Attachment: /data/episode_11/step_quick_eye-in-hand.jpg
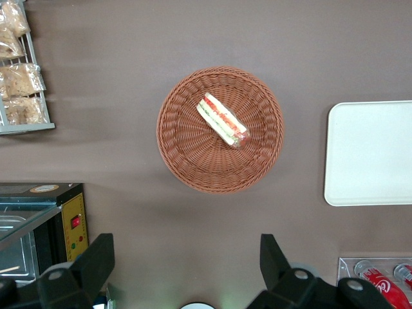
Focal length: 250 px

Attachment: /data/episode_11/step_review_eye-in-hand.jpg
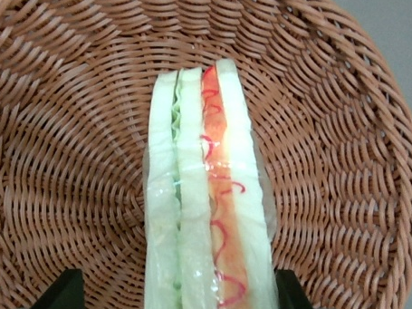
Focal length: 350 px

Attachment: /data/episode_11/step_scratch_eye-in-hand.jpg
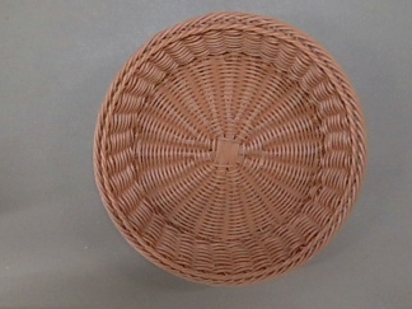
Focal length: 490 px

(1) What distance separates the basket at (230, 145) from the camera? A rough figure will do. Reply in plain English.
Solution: Around 58 cm.
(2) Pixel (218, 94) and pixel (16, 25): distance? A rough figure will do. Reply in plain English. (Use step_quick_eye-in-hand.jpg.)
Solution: That's roughly 47 cm.
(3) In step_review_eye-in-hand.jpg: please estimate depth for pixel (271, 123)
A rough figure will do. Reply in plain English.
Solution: Maybe 23 cm.
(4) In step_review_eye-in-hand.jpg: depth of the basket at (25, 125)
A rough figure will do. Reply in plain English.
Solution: About 23 cm.
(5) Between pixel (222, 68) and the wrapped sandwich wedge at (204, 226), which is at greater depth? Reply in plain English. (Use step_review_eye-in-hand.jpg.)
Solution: Pixel (222, 68) is more distant.
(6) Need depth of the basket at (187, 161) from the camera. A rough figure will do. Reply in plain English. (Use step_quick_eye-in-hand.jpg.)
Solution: Maybe 63 cm.
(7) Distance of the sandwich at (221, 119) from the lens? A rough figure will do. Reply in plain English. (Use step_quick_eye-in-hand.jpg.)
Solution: Looks like 53 cm.
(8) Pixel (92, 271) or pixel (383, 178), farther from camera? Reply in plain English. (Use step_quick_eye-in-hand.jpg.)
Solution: That would be pixel (383, 178).
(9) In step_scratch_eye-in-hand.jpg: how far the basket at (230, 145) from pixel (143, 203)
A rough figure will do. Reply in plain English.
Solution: About 12 cm apart.
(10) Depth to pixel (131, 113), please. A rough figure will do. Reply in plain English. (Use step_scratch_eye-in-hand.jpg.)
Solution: Looks like 56 cm.
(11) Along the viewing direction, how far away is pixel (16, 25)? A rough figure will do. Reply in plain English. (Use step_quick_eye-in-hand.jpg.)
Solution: Maybe 55 cm.
